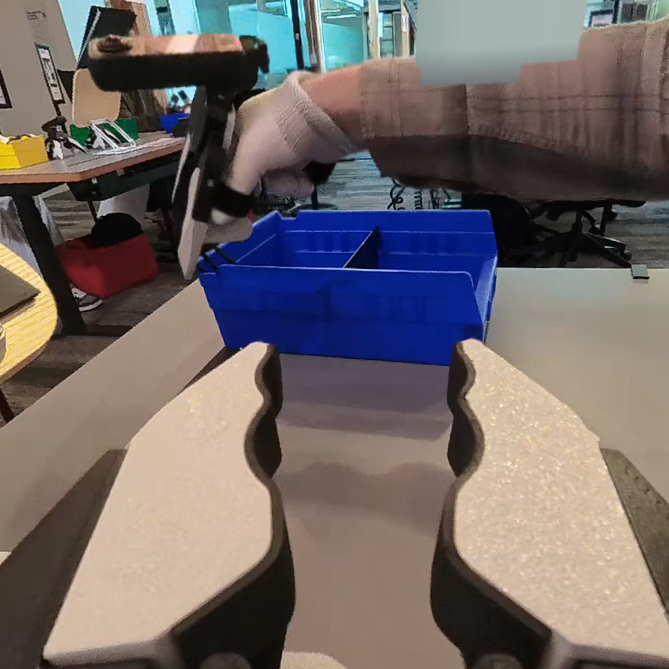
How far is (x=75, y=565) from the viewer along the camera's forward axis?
70 mm

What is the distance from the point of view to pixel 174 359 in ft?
1.924

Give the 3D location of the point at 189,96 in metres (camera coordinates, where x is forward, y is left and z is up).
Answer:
(3.822, 0.965, 1.581)

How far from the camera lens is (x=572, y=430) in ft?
0.299

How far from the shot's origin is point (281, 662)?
10.08 inches

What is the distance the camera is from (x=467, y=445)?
3.66 inches

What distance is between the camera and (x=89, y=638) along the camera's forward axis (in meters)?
0.060

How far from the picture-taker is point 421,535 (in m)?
0.322

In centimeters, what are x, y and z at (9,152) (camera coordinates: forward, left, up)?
(226.7, 128.5, 70.3)

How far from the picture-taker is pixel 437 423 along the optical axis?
429 mm

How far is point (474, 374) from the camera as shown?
0.109 meters
